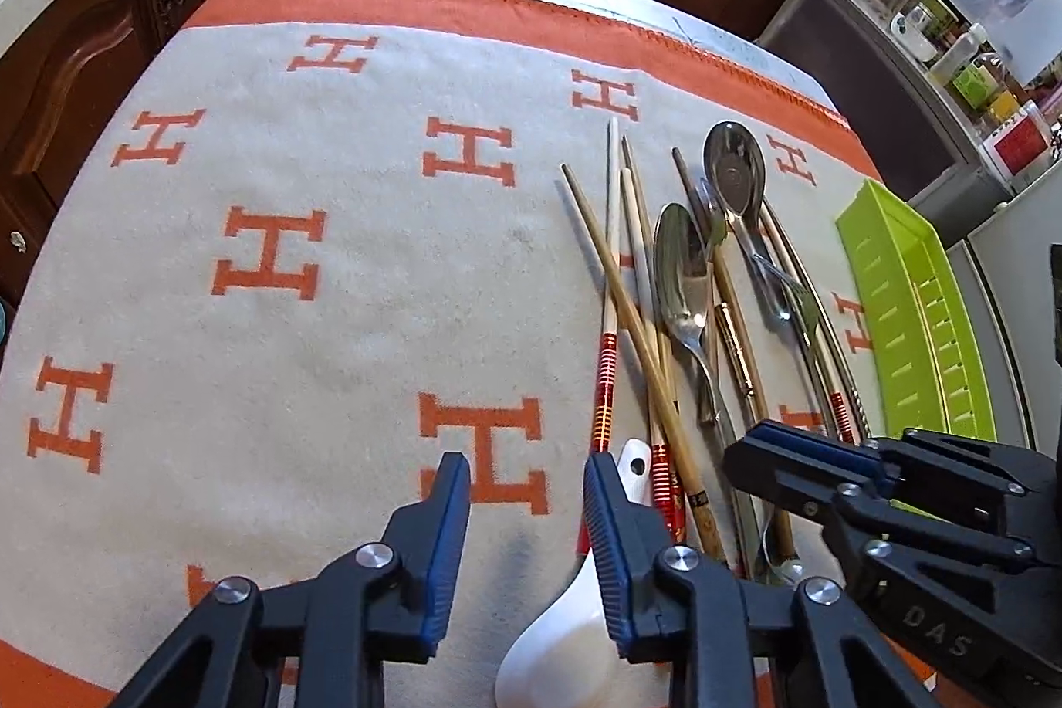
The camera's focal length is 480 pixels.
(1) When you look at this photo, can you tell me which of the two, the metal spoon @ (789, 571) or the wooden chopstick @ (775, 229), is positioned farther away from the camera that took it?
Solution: wooden chopstick
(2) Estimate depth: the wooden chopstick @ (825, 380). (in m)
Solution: 0.230
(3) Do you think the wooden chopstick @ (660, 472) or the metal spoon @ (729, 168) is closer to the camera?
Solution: wooden chopstick
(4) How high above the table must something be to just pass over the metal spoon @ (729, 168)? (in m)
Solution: 0.036
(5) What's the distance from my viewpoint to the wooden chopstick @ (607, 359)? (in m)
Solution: 0.193
